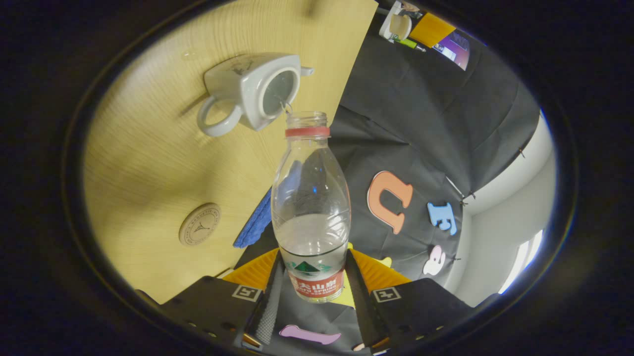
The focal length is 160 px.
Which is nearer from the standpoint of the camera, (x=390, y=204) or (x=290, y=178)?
(x=290, y=178)

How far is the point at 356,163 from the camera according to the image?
73.6cm

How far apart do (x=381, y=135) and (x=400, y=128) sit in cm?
13.2

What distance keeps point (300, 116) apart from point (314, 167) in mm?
37

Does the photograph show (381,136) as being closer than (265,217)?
No

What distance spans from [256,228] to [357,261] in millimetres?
369

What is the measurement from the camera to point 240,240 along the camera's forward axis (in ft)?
1.263

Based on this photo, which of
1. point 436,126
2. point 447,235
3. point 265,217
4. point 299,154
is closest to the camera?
point 299,154

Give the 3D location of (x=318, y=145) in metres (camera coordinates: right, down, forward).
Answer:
(0.003, -0.033, 0.093)

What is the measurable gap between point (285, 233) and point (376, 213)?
67.1 cm

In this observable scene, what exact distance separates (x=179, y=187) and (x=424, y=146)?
1.035 meters

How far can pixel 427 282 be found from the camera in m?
0.062

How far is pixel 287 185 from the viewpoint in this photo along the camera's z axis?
0.307 ft

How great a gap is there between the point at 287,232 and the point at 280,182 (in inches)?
1.39

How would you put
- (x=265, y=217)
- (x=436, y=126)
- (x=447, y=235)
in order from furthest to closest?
(x=447, y=235), (x=436, y=126), (x=265, y=217)

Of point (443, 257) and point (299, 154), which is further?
point (443, 257)

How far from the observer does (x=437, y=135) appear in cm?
64.6

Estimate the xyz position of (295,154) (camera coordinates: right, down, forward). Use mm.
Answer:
(-11, -26, 93)

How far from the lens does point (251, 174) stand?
10.99 inches

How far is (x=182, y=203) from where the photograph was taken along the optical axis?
150 millimetres

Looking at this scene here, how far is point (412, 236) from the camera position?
2.277 feet

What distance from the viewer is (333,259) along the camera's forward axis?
0.107 m

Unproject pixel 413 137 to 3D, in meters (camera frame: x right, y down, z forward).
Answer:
(0.549, -0.351, 0.729)
